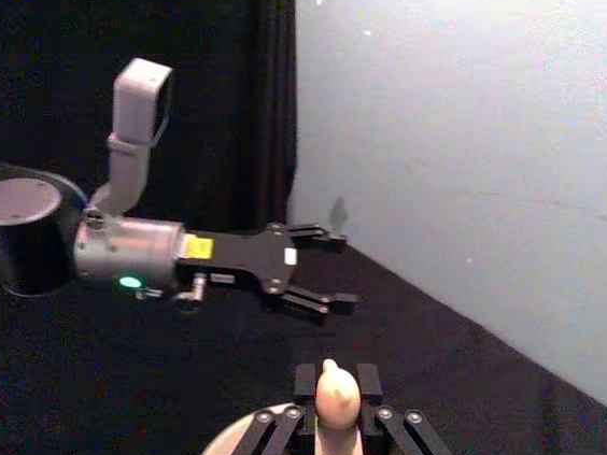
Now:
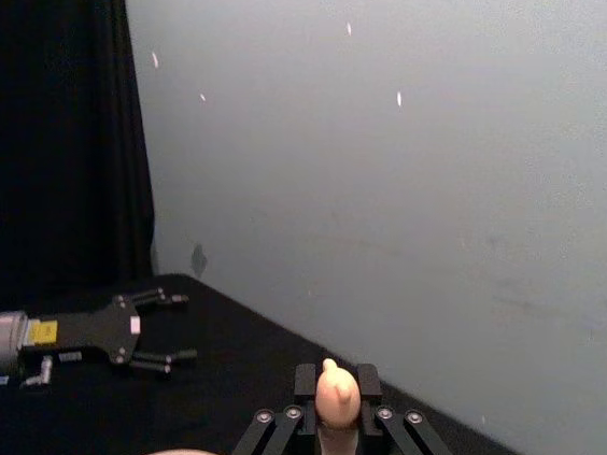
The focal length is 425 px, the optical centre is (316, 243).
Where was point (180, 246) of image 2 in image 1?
[320, 200]
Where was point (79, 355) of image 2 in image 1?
[231, 278]
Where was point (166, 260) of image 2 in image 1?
[302, 213]
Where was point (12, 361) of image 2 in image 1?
[168, 271]
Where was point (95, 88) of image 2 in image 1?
[255, 31]
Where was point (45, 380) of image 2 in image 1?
[197, 297]
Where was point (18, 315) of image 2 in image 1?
[177, 226]
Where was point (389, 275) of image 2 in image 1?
[595, 246]
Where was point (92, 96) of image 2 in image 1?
[251, 39]
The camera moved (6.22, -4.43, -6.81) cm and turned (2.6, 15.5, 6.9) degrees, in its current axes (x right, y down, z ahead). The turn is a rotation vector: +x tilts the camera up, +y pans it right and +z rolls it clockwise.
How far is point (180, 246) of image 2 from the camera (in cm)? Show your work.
Same point in image 1: (320, 200)
Lens distortion: small
Corrected for the turn = (320, 200) rotated by (-2.6, -15.5, -6.9) degrees = (199, 225)
Parallax in y = 225 − 246 = -21 px
Pixels from centre = 225 − 243 = -18 px
Depth = (focal length × move down − pixels from centre × move ahead) / parallax = (425 × (-4.43) − (-18) × (-6.81)) / (-21) = (-1882.75 − 122.58) / (-21) = -2005.33 / (-21) = 95.5 cm
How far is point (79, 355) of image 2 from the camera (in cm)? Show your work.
Same point in image 1: (231, 278)
Lens distortion: small
Corrected for the turn = (231, 278) rotated by (-2.6, -15.5, -6.9) degrees = (107, 320)
Parallax in y = 320 − 355 = -35 px
Pixels from centre = 320 − 243 = 77 px
Depth = (focal length × move down − pixels from centre × move ahead) / parallax = (425 × (-4.43) − 77 × (-6.81)) / (-35) = (-1882.75 − (-524.37)) / (-35) = -1358.38 / (-35) = 38.8 cm
